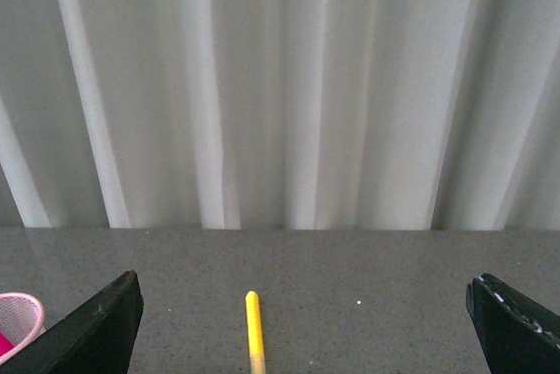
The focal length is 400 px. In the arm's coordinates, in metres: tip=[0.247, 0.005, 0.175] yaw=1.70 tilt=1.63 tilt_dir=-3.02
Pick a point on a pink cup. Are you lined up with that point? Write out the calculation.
Pink cup: pixel (8, 324)
Where the gripper would land if lowered vertically: below the image
Error right in the image: about -0.271 m
Error up in the image: about 0.214 m
Image right, in the arm's axes = (cos(yaw), sin(yaw)) = (cos(1.70), sin(1.70)) = (-0.129, 0.992)
Image up, in the arm's axes = (-sin(yaw), cos(yaw)) = (-0.992, -0.129)
Move = error right * image right + error up * image up = -0.271 * (-0.129, 0.992) + 0.214 * (-0.992, -0.129) = (-0.177, -0.296) m
Goal = tip + move = (0.247, 0.005) + (-0.177, -0.296) = (0.070, -0.291) m
Distance to move = sqrt((-0.177)^2 + (-0.296)^2) = 0.345 m
Lined up (within 0.02 m)? 0.345 >= 0.02, so no
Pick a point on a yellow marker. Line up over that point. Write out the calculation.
Yellow marker: pixel (256, 339)
Where the gripper would land if lowered vertically: below the image
Error right in the image: about -0.026 m
Error up in the image: about 0.243 m
Image right, in the arm's axes = (cos(yaw), sin(yaw)) = (cos(1.70), sin(1.70)) = (-0.129, 0.992)
Image up, in the arm's axes = (-sin(yaw), cos(yaw)) = (-0.992, -0.129)
Move = error right * image right + error up * image up = -0.026 * (-0.129, 0.992) + 0.243 * (-0.992, -0.129) = (-0.238, -0.057) m
Goal = tip + move = (0.247, 0.005) + (-0.238, -0.057) = (0.009, -0.052) m
Distance to move = sqrt((-0.238)^2 + (-0.057)^2) = 0.245 m
Lined up already (within 0.02 m)? 0.245 >= 0.02, so no
